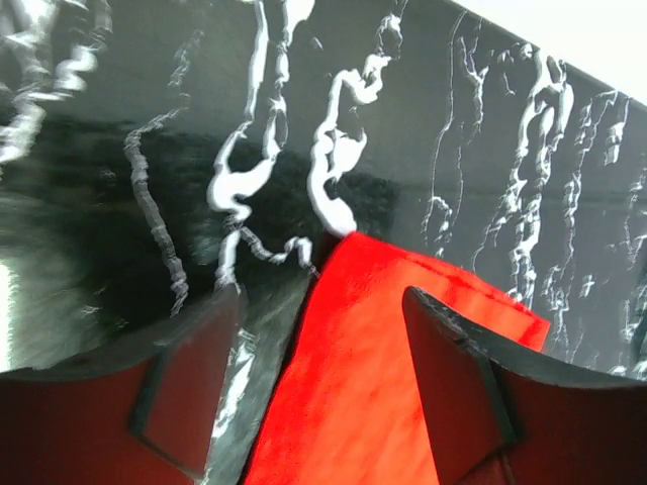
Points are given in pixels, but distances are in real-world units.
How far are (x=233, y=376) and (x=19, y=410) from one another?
0.115 meters

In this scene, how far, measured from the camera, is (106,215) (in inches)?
4.99

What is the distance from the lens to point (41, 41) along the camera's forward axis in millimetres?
113

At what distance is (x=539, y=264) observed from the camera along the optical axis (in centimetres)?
24.4

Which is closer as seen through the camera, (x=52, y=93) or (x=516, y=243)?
(x=52, y=93)

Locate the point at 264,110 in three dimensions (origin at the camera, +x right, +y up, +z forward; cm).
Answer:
(-2.3, 5.0, 14.6)

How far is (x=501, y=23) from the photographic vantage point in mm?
194

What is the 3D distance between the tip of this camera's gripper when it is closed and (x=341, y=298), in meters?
0.025

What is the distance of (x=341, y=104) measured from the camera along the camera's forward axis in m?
0.160

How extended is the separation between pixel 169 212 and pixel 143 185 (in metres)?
0.012

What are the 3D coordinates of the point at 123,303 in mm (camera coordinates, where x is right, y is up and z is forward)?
(-69, -20, 134)

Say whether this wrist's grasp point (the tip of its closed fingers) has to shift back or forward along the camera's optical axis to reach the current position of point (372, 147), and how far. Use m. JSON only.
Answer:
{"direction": "forward", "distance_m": 0.022}

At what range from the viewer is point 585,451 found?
0.054m

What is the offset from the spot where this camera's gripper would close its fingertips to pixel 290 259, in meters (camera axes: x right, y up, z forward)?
(-0.012, 0.014, 0.012)

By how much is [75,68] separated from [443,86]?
0.486ft

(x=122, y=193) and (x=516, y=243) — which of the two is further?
(x=516, y=243)

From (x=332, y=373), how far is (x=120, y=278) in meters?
0.098

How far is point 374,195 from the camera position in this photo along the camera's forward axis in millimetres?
176

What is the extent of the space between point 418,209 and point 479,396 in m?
0.119

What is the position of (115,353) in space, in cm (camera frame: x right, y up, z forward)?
(-4.3, -2.2, 8.1)

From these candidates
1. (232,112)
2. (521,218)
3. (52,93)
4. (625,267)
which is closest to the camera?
(52,93)

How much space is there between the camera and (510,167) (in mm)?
215

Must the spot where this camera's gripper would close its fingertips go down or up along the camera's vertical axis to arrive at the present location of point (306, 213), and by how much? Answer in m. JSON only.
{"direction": "up", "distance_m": 0.033}

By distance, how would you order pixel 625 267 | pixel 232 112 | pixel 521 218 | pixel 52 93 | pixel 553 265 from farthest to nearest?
pixel 625 267, pixel 553 265, pixel 521 218, pixel 232 112, pixel 52 93

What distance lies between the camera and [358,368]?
0.607 ft

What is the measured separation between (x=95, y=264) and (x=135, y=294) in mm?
16
